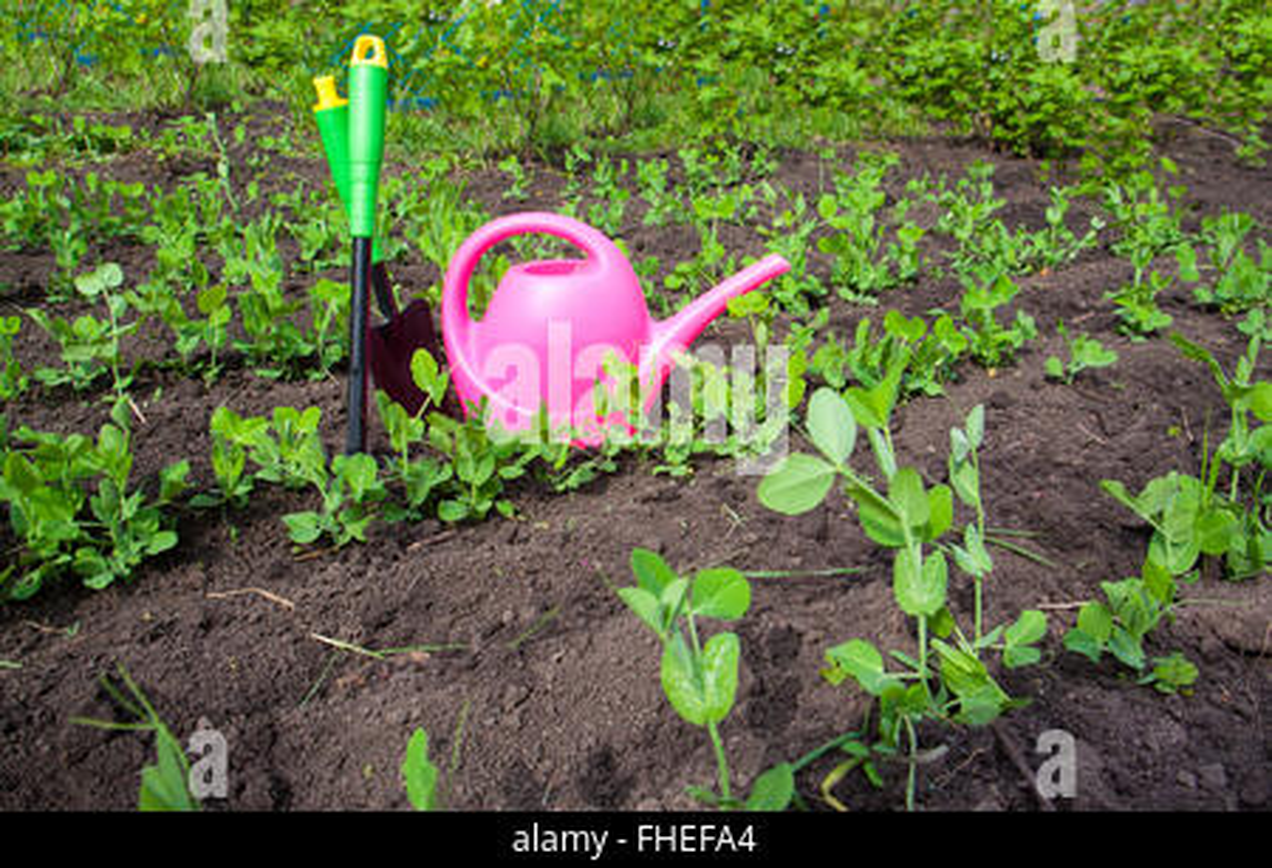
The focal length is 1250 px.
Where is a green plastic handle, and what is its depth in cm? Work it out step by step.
Pixel: (366, 131)
Edge pixels: (360, 236), (368, 38)
Size in pixels = √((368 - 360)² + (236 - 38)²) = 198 px
Real size ≈ 12.8 cm
Distance from the camera = focal length · real size / size in pixels = 1250 · 12.8 / 198 = 80.8 cm
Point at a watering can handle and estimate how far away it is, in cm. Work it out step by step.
Pixel: (501, 233)
Edge pixels: (442, 289), (586, 224)
Size in pixels = √((586 - 442)² + (289 - 224)²) = 158 px
Real size ≈ 11.8 cm
Distance from the camera = focal length · real size / size in pixels = 1250 · 11.8 / 158 = 93.4 cm
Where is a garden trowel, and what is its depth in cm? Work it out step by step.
Pixel: (368, 258)
Edge pixels: (357, 40), (363, 450)
Size in pixels = √((363 - 357)² + (450 - 40)²) = 410 px
Real size ≈ 27.0 cm
Distance from the camera = focal length · real size / size in pixels = 1250 · 27.0 / 410 = 82.3 cm
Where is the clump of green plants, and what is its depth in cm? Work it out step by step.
Pixel: (917, 572)
Edge pixels: (855, 391), (911, 804)
Size in pixels = √((911 - 855)² + (804 - 391)²) = 417 px
Real size ≈ 20.5 cm
Distance from the camera = focal length · real size / size in pixels = 1250 · 20.5 / 417 = 61.5 cm
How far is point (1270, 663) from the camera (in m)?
0.686
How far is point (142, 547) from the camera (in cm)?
79.6
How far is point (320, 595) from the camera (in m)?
0.778
